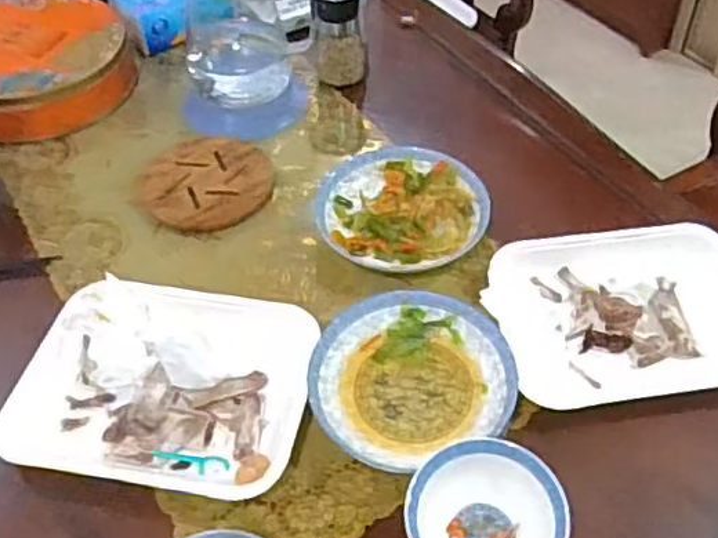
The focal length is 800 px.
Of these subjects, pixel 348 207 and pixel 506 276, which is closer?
pixel 506 276

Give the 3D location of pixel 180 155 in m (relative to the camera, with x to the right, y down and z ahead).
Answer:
(-0.207, -0.133, 0.934)

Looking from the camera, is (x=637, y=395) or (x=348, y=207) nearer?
(x=637, y=395)

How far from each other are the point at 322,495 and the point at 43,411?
0.829ft

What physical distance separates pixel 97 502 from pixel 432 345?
311mm

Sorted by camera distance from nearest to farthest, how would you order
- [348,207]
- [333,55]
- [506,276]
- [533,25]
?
[506,276], [348,207], [333,55], [533,25]

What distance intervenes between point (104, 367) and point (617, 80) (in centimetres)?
197.0

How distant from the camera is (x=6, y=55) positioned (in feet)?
3.240

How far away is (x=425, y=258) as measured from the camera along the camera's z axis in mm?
803

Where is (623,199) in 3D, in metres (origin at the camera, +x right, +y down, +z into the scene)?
(0.293, -0.077, 0.868)

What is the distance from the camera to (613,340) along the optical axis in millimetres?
744

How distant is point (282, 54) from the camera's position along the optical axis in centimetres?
100.0

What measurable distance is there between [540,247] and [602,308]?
0.291 feet

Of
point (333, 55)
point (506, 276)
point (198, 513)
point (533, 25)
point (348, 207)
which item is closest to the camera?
point (198, 513)

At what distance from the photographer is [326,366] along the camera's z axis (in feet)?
2.351

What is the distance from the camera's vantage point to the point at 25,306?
2.705ft

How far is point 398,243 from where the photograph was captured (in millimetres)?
825

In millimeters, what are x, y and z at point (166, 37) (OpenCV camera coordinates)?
(-258, -311, 1069)

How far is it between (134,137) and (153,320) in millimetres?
305

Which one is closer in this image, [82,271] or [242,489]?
[242,489]

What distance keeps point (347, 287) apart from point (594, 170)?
0.321m

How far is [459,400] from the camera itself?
70.3 centimetres

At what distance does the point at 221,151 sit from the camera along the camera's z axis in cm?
94.1
